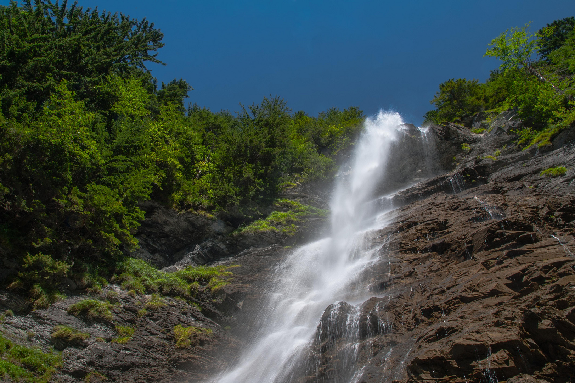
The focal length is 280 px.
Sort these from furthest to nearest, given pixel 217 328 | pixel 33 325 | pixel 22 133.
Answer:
1. pixel 217 328
2. pixel 22 133
3. pixel 33 325

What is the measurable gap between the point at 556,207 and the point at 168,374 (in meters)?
15.9

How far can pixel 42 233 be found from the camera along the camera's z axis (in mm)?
9930

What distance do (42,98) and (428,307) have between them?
19.1 m

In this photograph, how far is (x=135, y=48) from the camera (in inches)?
866

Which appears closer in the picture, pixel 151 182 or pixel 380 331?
pixel 380 331

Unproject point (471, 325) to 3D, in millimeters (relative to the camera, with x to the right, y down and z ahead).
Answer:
(4293, 3125, 6488)

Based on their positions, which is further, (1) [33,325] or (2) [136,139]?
(2) [136,139]

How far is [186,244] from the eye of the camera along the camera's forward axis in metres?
18.3

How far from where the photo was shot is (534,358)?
5523mm

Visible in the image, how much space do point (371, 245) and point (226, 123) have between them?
19184mm

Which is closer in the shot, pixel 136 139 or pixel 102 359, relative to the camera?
pixel 102 359

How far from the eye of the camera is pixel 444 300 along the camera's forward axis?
8.11 m

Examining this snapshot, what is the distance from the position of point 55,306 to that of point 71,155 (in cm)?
557

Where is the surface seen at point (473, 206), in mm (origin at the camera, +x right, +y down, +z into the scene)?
(9039, 732, 13531)

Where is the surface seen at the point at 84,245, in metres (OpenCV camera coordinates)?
(-8.23, 2.20, 11.27)

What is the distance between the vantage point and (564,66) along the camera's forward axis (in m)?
24.9

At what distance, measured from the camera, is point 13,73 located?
12.6 metres

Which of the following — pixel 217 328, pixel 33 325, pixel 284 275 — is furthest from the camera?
pixel 284 275

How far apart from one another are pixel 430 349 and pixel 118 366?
30.1 feet

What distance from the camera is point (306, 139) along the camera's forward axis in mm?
34250

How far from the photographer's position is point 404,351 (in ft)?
23.4

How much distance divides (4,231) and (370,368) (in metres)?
12.4
